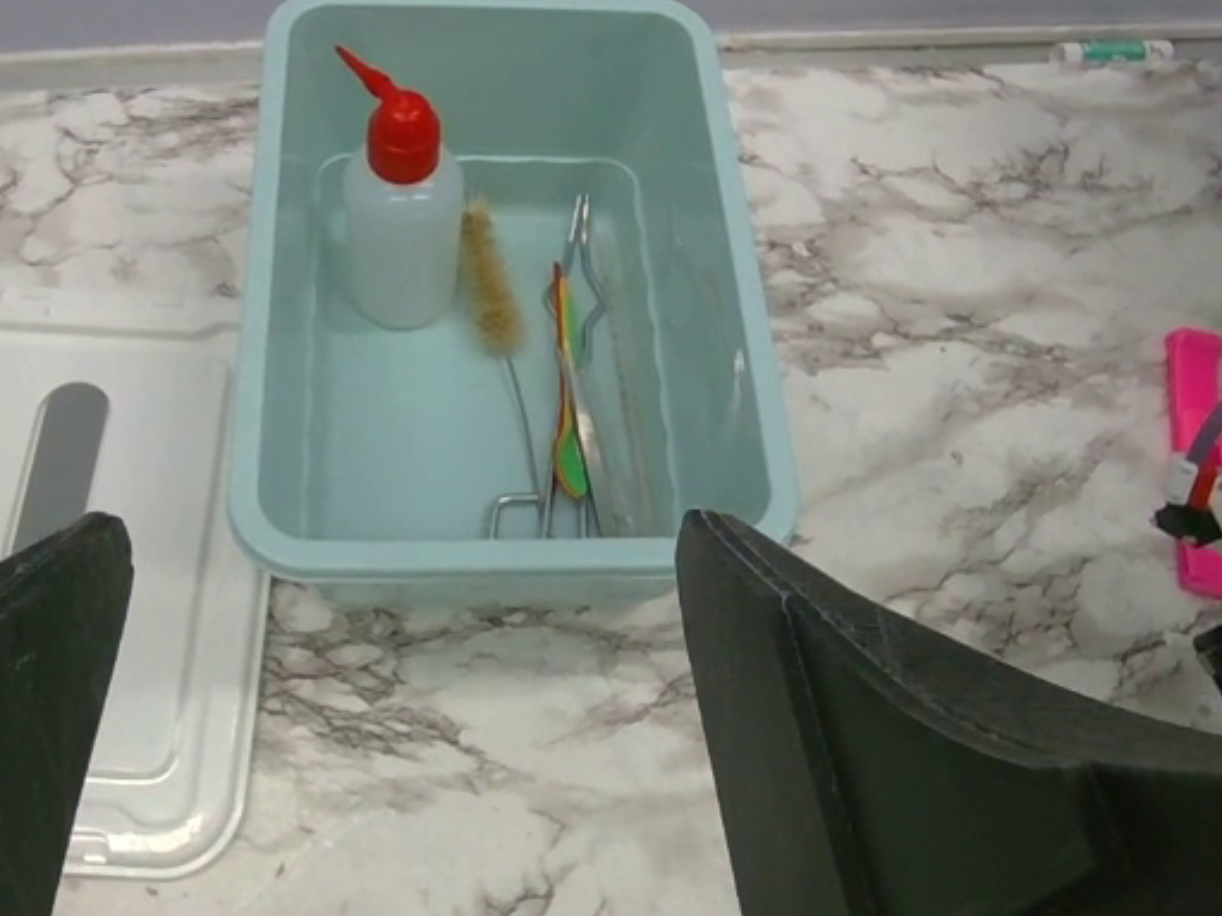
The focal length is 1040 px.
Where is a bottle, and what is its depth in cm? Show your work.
Position in the image: (402, 178)
Endpoints: (342, 188), (462, 184)
Size in pixels = √((462 - 342)² + (188 - 184)²) = 120 px
True size ≈ 5.7 cm
Depth = focal length · true size / size in pixels = 1040 · 5.7 / 120 = 49.4 cm
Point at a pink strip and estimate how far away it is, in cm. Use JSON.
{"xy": [1192, 345], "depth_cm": 59.4}
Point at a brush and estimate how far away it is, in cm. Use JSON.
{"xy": [489, 285], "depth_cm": 57.4}
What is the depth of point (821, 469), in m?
0.556
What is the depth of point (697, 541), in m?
0.138
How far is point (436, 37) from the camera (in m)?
0.508
